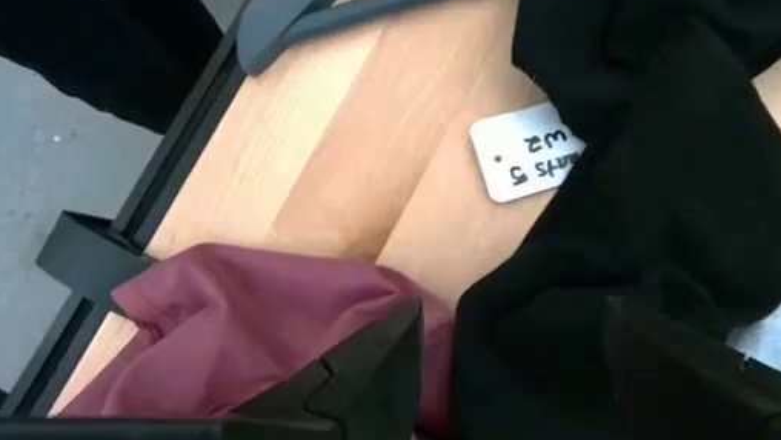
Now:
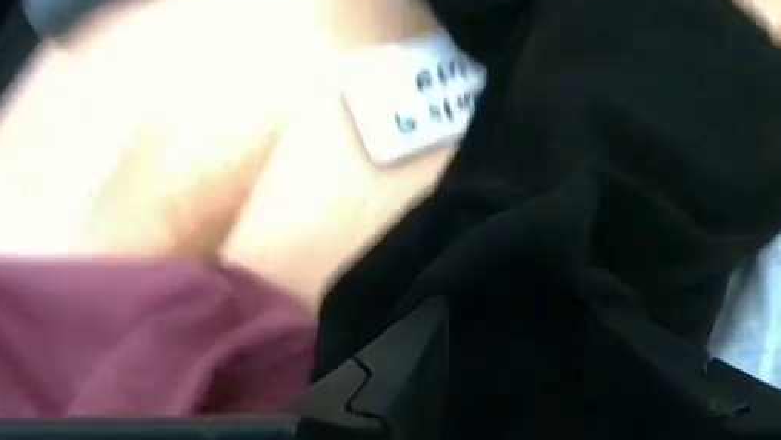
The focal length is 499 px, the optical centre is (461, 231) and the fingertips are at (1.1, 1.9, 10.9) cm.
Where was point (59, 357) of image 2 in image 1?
[282, 326]
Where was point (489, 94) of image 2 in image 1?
[581, 170]
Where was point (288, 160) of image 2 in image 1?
[428, 192]
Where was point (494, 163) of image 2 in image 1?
[571, 228]
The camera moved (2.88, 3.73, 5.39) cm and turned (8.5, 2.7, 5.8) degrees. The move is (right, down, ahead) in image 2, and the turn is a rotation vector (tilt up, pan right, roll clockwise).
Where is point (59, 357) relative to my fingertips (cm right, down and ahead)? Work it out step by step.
Match in image 1: (282, 326)
Lens distortion: small
With the camera's turn undone = (282, 326) rotated by (-8.5, -2.7, -5.8) degrees = (262, 428)
Disparity in x = 262 - 59 = 203 px
Pixels from centre = 262 - 461 = -199 px
Depth = (focal length × move right - pixels from centre × move ahead) / disparity = (499 × 2.88 - (-199) × 5.39) / 203 = (1437.12 - (-1072.61)) / 203 = 2509.73 / 203 = 12.4 cm
Right of the camera ≈ -10.2 cm
Down from the camera ≈ 3.2 cm
From the fingertips = (right, down, depth) - fingertips = (-10.2, 3.2, 12.4) - (1.1, 1.9, 10.9) = (-11.3, 1.3, 1.5) cm
Is that point where the fingertips would close? no
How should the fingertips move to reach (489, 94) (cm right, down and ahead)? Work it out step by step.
Match in image 1: (581, 170)
Lens distortion: small
With the camera's turn undone = (581, 170) rotated by (-8.5, -2.7, -5.8) degrees = (553, 234)
Disparity in y = 234 - 94 = 140 px
Pixels from centre = 234 - 231 = 3 px
Depth = (focal length × move down - pixels from centre × move ahead) / disparity = (499 × 3.73 - 3 × 5.39) / 140 = (1861.27 - 16.17) / 140 = 1845.1 / 140 = 13.2 cm
Right of the camera = (x - centre x) × depth / focal length = (489 - 461) × 13.2 / 499 = 0.7 cm
Down from the camera = (y - centre y) × depth / focal length = (94 - 231) × 13.2 / 499 = -3.6 cm
From the fingertips = (right, down, depth) - fingertips = (0.7, -3.6, 13.2) - (1.1, 1.9, 10.9) = (-0.4, -5.5, 2.3) cm
Is that point where the fingertips would close? no
